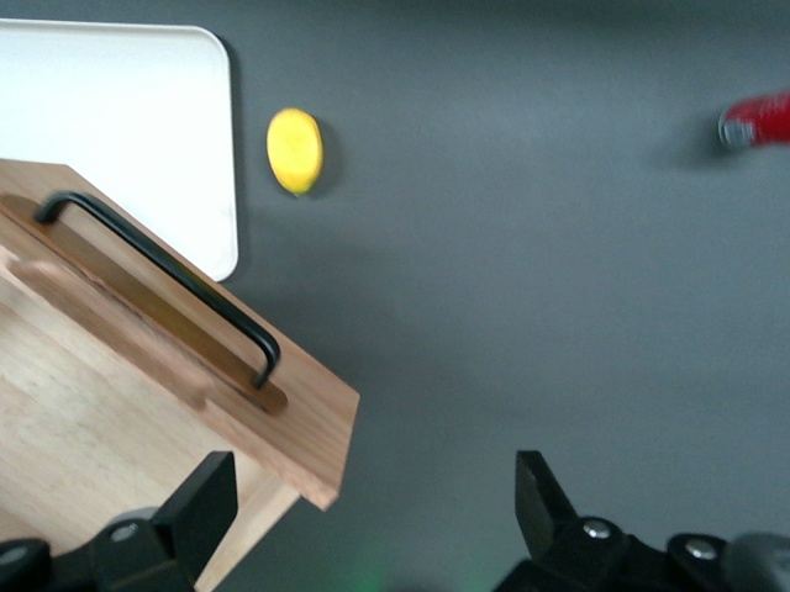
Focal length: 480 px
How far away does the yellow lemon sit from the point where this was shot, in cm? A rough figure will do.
48cm
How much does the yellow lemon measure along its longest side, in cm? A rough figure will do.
8cm
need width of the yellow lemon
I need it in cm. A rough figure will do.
6cm
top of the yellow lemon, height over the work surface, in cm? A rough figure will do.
4cm
